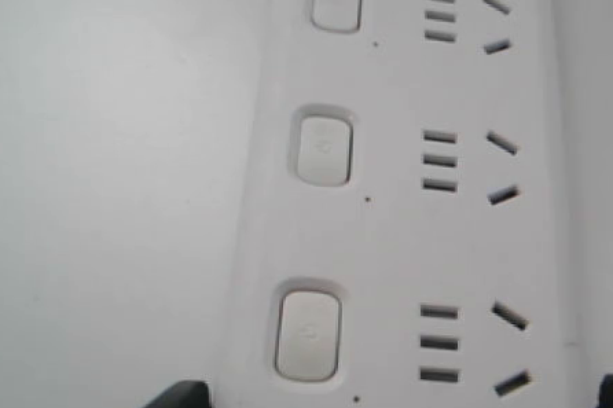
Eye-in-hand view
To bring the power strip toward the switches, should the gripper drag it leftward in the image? yes
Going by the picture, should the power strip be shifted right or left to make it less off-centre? left
